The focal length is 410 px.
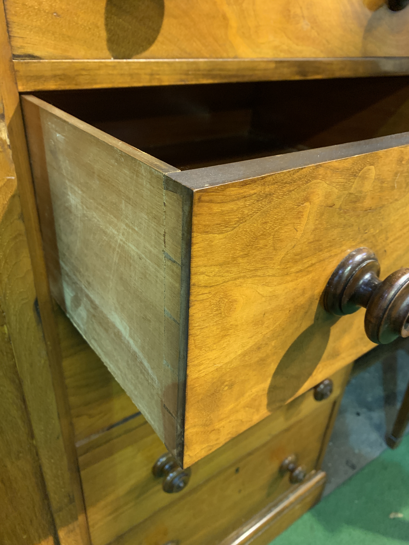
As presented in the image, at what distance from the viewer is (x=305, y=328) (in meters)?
0.36

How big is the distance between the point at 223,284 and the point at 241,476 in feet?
2.28

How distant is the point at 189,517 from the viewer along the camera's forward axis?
2.54 feet

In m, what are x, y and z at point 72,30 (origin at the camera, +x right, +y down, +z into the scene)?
(-0.11, -0.21, 0.35)

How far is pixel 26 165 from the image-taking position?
0.40 metres

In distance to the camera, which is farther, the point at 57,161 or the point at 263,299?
the point at 57,161

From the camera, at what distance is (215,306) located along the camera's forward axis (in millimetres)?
260

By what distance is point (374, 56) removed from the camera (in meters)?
0.53

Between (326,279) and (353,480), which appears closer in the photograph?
(326,279)

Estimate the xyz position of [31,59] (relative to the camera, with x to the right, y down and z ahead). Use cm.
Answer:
(-15, -18, 34)

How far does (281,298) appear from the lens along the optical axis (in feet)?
1.02

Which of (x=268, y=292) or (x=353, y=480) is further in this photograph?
(x=353, y=480)

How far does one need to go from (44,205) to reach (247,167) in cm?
25

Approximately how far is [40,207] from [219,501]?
2.25 feet

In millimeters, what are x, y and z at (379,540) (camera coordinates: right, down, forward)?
(432, 661, 1003)

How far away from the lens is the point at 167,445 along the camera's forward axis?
332 mm

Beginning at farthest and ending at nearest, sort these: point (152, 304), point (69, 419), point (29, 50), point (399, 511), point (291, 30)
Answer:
point (399, 511), point (69, 419), point (291, 30), point (29, 50), point (152, 304)

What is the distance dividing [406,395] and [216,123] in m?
0.98

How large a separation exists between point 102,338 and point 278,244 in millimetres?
213

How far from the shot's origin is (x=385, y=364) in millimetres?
1571

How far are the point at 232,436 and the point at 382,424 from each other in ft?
3.87

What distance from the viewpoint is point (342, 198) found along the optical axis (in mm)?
302

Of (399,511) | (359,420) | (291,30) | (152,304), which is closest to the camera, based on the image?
(152,304)
